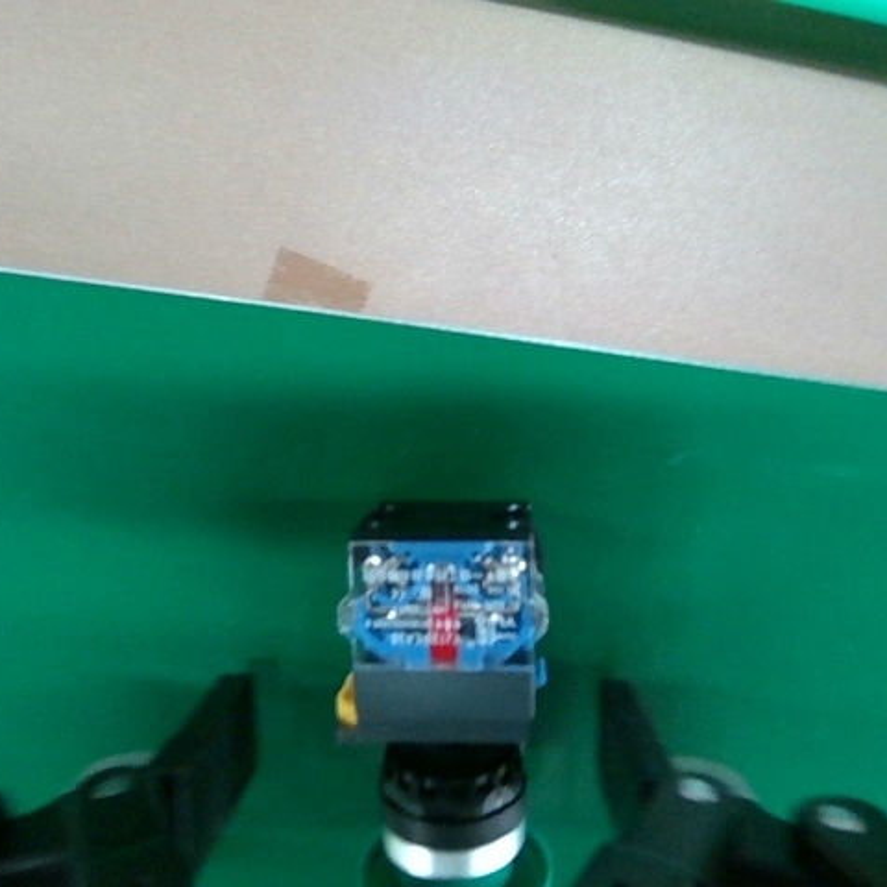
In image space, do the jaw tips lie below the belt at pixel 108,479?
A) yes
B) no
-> A
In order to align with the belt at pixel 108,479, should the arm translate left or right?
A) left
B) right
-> A
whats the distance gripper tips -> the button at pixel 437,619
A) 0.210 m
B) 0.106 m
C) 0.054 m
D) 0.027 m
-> C
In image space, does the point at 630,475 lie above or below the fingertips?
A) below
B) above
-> B
